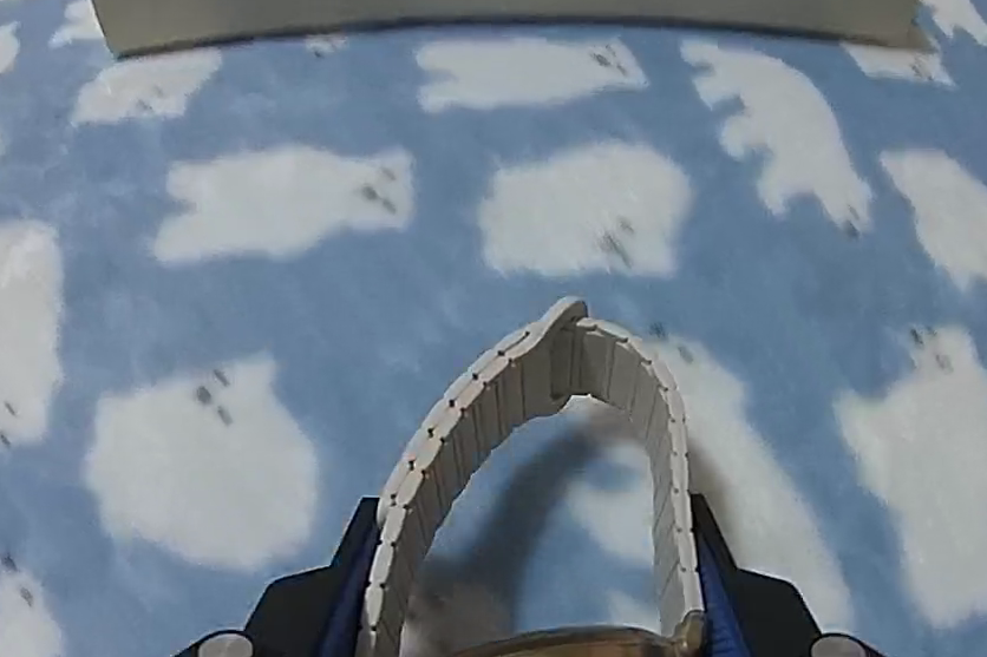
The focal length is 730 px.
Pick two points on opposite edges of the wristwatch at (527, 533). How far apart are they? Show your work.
Actual size ~ 4.6 cm
Endpoints: (376, 548), (691, 517)
Apparent size = sqrt((691 - 376)**2 + (548 - 517)**2) = 317 px
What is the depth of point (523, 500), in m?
0.147
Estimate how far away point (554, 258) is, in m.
0.185
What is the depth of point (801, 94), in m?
0.235
